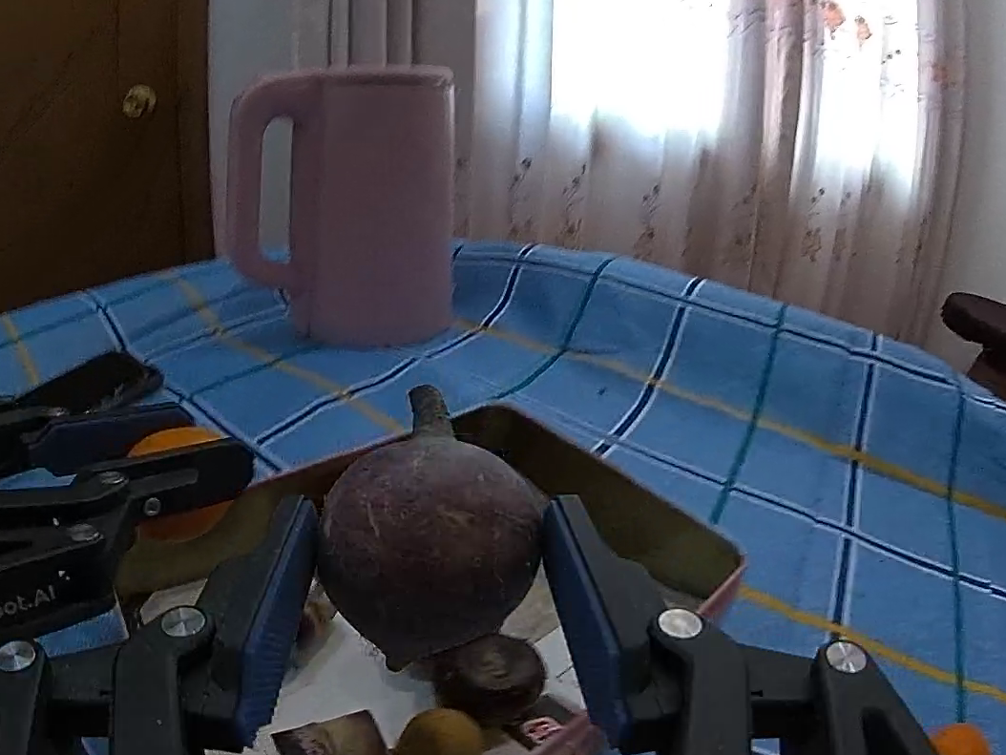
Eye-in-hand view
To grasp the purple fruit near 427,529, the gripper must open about 1.8 in.
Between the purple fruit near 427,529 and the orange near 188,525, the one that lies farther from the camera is the orange.
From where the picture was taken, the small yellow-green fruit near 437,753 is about 5.6 in away.
